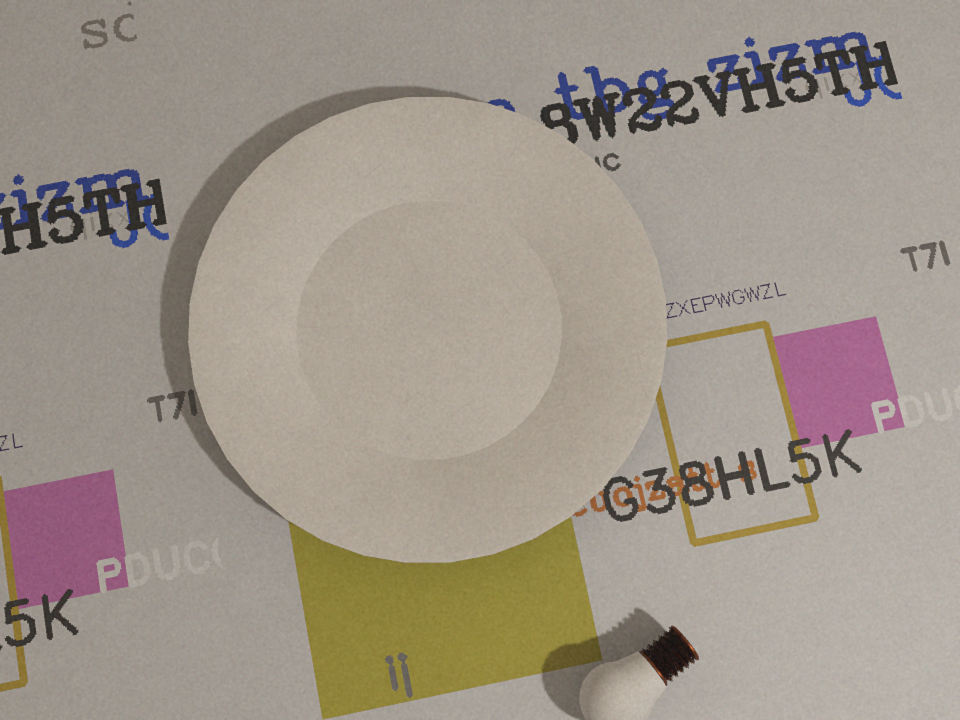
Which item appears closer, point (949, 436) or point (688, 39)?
point (949, 436)

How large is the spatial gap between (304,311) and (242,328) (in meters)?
0.03

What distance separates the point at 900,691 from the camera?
479mm

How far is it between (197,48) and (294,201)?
0.09 m

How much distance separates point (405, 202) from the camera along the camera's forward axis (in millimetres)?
513

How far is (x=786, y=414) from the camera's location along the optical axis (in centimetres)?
50.0

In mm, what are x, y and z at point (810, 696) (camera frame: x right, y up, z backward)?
(130, -133, -478)

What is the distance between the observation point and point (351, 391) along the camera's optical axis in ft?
1.63

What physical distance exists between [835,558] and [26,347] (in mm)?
342

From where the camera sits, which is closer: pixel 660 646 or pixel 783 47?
pixel 660 646

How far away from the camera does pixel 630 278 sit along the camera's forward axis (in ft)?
1.63

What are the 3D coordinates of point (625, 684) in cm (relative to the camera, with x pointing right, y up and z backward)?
(5.4, -12.1, -45.3)

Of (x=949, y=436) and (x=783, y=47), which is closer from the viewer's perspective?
(x=949, y=436)

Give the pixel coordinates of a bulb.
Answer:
[635, 679]

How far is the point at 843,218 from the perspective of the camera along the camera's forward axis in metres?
0.52

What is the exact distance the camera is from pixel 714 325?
19.98 inches

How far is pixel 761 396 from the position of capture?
0.50 metres

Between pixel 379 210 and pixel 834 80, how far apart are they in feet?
0.68
